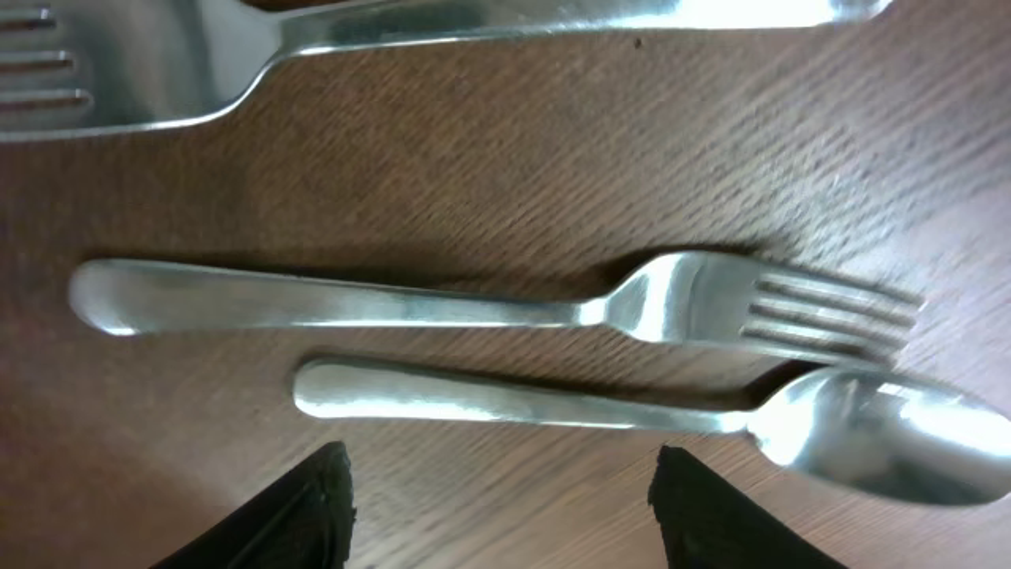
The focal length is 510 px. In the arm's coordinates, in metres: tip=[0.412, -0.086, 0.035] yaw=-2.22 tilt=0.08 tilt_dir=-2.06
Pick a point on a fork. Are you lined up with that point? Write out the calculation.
Fork: at (473, 301)
Spot straight below the gripper: (488, 349)
Gap right in the picture ≈ -0.004 m
Gap up in the picture ≈ 0.015 m
Picture right, in the arm's axes = (cos(yaw), sin(yaw)) = (cos(-2.22), sin(-2.22)) = (-0.605, -0.797)
Picture up, in the arm's axes = (-sin(yaw), cos(yaw)) = (0.797, -0.605)
Move = gap right × picture right + gap up × picture up = -0.004 × (-0.605, -0.797) + 0.015 × (0.797, -0.605) = (0.014, -0.006) m
Target = tip + move = (0.412, -0.086) + (0.014, -0.006) = (0.426, -0.092) m
Distance to move = √(0.014² + (-0.006)²) = 0.015 m
Lined up (within 0.02 m)? 0.015 < 0.02, so yes
